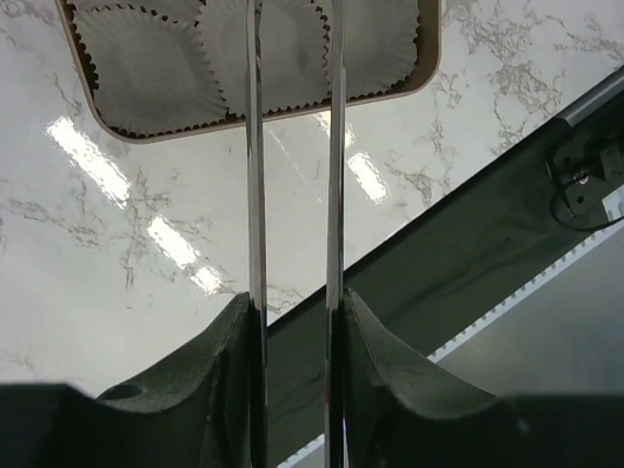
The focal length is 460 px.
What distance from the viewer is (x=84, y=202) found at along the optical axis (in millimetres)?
283

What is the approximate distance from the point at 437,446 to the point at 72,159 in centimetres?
28.2

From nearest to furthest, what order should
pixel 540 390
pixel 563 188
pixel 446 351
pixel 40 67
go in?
pixel 40 67 → pixel 563 188 → pixel 446 351 → pixel 540 390

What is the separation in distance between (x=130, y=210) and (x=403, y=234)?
199 millimetres

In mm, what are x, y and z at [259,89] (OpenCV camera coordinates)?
(-30, -82, 262)

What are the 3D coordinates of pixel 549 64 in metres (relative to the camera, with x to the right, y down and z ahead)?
(0.172, -0.123, 0.339)

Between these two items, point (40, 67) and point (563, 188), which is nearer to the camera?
point (40, 67)

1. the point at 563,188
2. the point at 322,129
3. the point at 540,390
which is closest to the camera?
the point at 322,129

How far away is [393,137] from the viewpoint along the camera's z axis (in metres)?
0.326

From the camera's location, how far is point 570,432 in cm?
3.2

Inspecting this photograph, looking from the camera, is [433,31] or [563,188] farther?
[563,188]

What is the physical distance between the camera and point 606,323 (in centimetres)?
46.1

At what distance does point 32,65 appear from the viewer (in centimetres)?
24.9

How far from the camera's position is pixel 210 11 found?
0.239m

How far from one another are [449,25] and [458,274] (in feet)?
0.619

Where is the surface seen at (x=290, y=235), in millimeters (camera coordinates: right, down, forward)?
(-16, 1, 331)

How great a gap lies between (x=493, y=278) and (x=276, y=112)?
0.244 m

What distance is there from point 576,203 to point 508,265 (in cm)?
7.3

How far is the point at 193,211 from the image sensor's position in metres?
0.305

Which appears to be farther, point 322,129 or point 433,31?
point 322,129

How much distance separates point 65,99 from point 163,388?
242mm

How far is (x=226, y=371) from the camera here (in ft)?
0.275

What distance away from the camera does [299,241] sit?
33.5 centimetres
